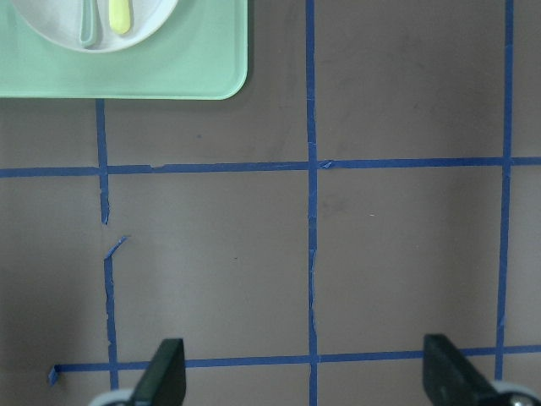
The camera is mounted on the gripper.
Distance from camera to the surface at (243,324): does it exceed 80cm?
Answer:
nope
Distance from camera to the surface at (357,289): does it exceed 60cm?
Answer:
nope
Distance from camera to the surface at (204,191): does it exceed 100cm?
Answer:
nope
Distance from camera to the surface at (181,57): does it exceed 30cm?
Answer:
yep
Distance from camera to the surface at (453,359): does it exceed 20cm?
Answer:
nope
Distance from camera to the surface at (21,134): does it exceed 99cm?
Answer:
nope
